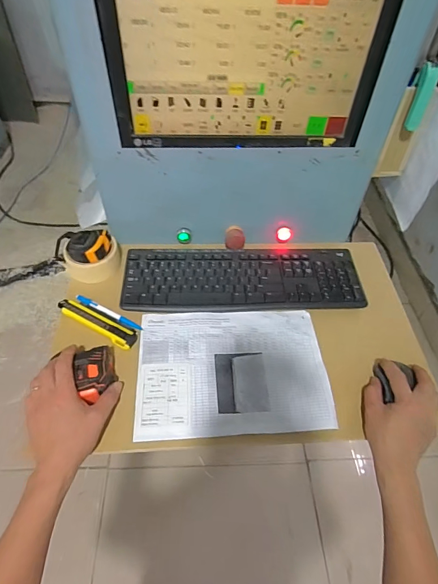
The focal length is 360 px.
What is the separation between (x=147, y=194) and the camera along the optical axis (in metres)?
0.663

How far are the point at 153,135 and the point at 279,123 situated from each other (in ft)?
0.645

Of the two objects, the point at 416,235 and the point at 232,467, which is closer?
the point at 232,467

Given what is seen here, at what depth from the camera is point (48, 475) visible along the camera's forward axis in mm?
422

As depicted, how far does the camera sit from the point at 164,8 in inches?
17.64

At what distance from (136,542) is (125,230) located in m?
1.201

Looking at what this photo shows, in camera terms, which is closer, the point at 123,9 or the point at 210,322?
the point at 123,9

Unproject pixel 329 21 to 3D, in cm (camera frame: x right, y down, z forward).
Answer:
(14.3, -34.8, 46.6)

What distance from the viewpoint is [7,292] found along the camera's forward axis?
1948mm

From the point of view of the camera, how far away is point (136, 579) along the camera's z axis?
4.127ft

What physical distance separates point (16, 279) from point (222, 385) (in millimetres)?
1830

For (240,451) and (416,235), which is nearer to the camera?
(240,451)

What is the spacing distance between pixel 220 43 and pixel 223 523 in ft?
4.935

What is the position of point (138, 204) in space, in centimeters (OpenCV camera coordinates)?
(-15.2, -16.4, 68.0)

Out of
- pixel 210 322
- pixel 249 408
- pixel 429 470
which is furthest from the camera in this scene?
pixel 429 470

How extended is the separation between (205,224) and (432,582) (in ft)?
1.971

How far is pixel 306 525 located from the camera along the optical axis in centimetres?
134.9

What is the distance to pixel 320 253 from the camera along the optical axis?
709 mm

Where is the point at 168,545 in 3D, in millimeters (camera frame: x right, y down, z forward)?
(-183, 930, 1324)

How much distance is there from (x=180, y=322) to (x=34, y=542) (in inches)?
13.50

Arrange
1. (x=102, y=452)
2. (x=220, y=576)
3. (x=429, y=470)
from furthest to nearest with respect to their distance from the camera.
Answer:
1. (x=429, y=470)
2. (x=102, y=452)
3. (x=220, y=576)

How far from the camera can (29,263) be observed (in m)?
2.021

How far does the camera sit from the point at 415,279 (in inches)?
76.47
